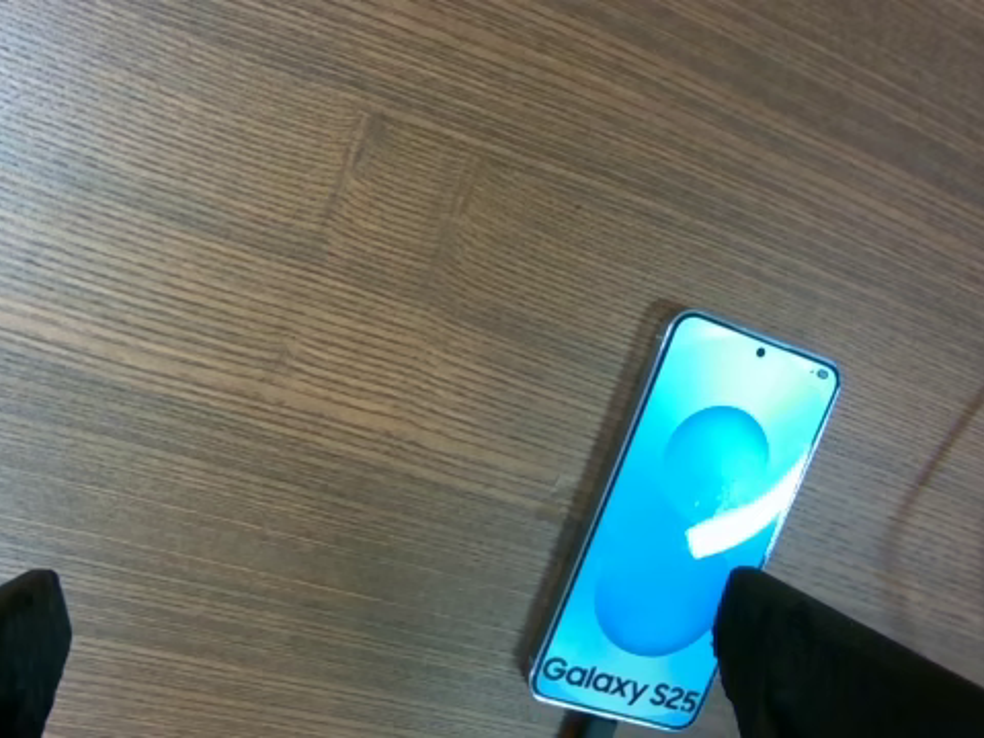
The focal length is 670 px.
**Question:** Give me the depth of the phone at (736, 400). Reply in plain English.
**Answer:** Close to 23.1 cm.

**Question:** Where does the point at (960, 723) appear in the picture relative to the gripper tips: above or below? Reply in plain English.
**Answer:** In the picture, the point at (960, 723) is below the gripper tips.

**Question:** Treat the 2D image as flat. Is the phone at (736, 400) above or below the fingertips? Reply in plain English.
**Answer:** In the 2D image, the phone at (736, 400) is above the fingertips.

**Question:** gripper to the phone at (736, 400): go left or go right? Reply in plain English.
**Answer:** Right!

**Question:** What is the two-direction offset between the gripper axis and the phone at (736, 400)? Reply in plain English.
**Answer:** It's 12.0 cm to the right and 3.9 cm down in the gripper's frame.

